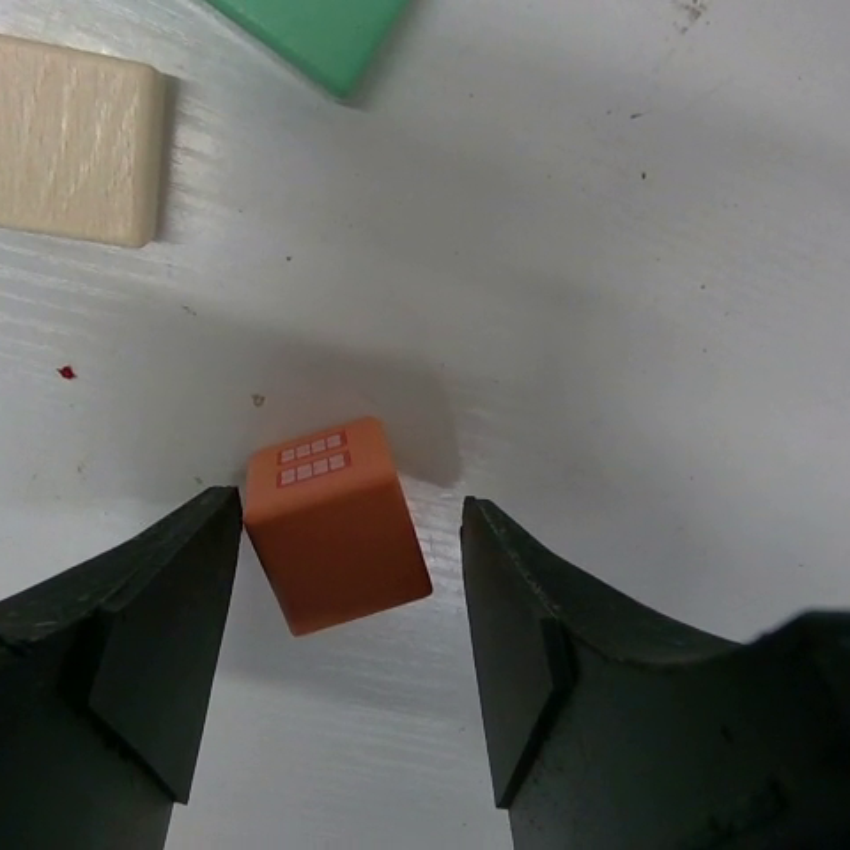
Viewed from the camera, which direction does the beige block @ x=61, y=119 move if it trades places with the orange block @ x=328, y=523: right or left?
(A) left
(B) right

B

If this photo were printed on thin paper and held up to a light, would the beige block @ x=61, y=119 look to the right or left of the orange block @ x=328, y=523 when seen from the front?
(A) left
(B) right

A

With y measured upward from the image's bottom edge, which of the orange block @ x=328, y=523 or the beige block @ x=61, y=119 comes first when sorting by y ascending?
(A) the orange block
(B) the beige block

A

